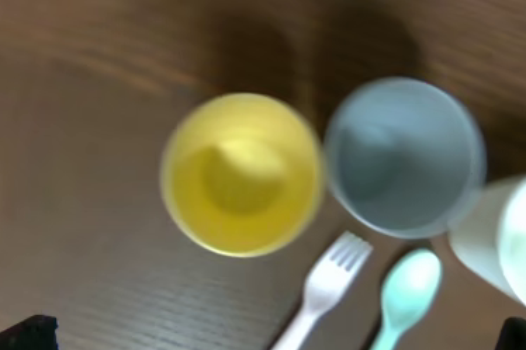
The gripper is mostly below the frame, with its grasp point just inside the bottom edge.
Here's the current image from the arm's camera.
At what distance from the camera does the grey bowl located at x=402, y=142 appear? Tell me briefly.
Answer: Maybe 30.4 cm.
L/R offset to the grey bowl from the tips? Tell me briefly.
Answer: Roughly 8.9 cm right.
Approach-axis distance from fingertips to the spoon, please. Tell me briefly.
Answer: Approx. 17.6 cm.
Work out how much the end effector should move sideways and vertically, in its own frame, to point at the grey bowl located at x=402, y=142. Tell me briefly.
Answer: Shift 8.9 cm right and 3.8 cm down.
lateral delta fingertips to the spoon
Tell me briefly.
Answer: Estimate: 9.8 cm right.
